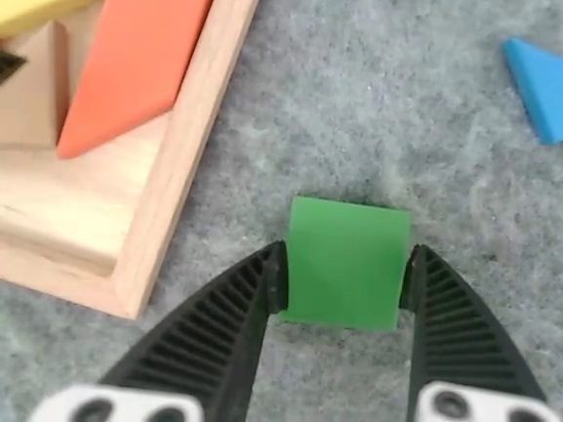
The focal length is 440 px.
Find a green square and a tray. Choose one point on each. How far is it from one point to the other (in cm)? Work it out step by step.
Green square: pixel (347, 246), depth ≈ 12.9 cm
Tray: pixel (194, 118), depth ≈ 12.8 cm
Difference in the image plane ≈ 5.8 cm
Depth difference = 12.9 − 12.8 = 0.1 cm
Straight-line distance = √(difference in the image plane² + depth difference²) = √(5.8² + 0.1²) = 5.8 cm
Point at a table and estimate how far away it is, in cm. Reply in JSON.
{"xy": [410, 69], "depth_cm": 14.1}
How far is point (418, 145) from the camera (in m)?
0.141
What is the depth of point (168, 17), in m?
0.127
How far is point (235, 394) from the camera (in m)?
0.085
